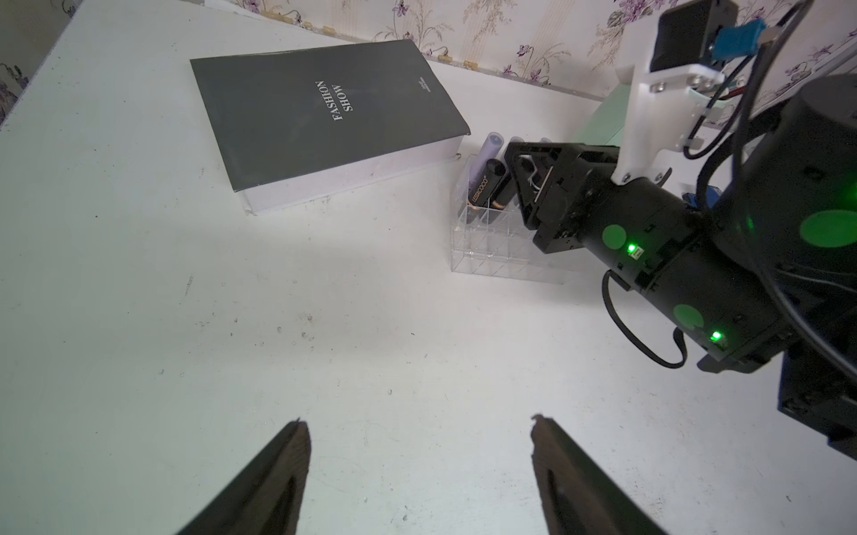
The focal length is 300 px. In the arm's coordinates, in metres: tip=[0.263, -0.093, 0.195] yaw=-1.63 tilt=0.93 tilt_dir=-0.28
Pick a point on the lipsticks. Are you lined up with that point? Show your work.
Lipsticks: at (481, 189)
Spot straight below the gripper: (363, 420)
Offset right in the picture ≈ 0.092 m
Offset up in the picture ≈ 0.191 m
Picture right, in the arm's axes = (cos(yaw), sin(yaw)) = (cos(-1.63), sin(-1.63)) = (-0.059, -0.998)
Picture up, in the arm's axes = (-sin(yaw), cos(yaw)) = (0.998, -0.059)
Move = offset right × picture right + offset up × picture up = 0.092 × (-0.059, -0.998) + 0.191 × (0.998, -0.059) = (0.185, -0.103) m
Target = tip + move = (0.263, -0.093) + (0.185, -0.103) = (0.448, -0.196) m
Length of the move = √(0.185² + (-0.103)²) = 0.212 m
Lined up (within 0.02 m)? 0.212 ≥ 0.02, so no
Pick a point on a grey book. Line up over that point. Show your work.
Grey book: at (320, 115)
Spot straight below the gripper: (363, 420)
Offset right in the picture ≈ -0.072 m
Offset up in the picture ≈ 0.280 m
Picture right, in the arm's axes = (cos(yaw), sin(yaw)) = (cos(-1.63), sin(-1.63)) = (-0.059, -0.998)
Picture up, in the arm's axes = (-sin(yaw), cos(yaw)) = (0.998, -0.059)
Move = offset right × picture right + offset up × picture up = -0.072 × (-0.059, -0.998) + 0.280 × (0.998, -0.059) = (0.284, 0.055) m
Target = tip + move = (0.263, -0.093) + (0.284, 0.055) = (0.547, -0.038) m
Length of the move = √(0.284² + 0.055²) = 0.289 m
Lined up already (within 0.02 m)? 0.289 ≥ 0.02, so no
